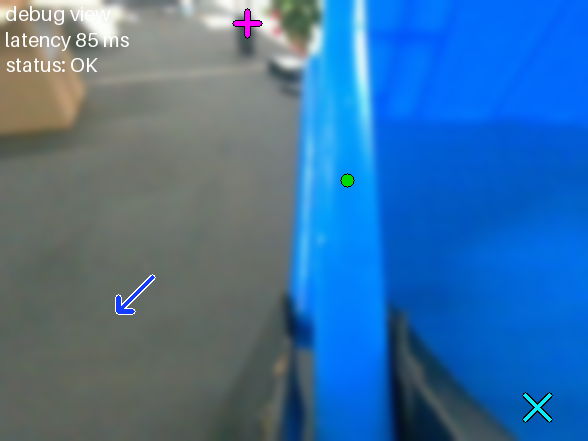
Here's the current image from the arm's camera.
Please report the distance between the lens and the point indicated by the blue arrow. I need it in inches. 18 inches
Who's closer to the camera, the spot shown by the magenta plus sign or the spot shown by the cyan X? the spot shown by the cyan X
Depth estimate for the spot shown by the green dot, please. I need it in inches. 4 inches
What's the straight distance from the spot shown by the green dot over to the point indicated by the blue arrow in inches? 18 inches
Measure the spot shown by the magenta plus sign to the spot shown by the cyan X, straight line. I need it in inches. 57 inches
